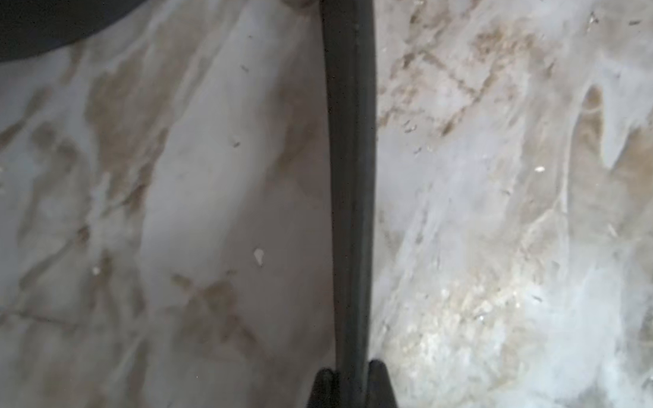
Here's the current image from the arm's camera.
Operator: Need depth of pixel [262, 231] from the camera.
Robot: It's roughly 9.4 centimetres from the lens.
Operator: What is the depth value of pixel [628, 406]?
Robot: Pixel [628, 406] sits about 11.3 centimetres away.
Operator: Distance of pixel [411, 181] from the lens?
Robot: 9.9 centimetres, roughly.
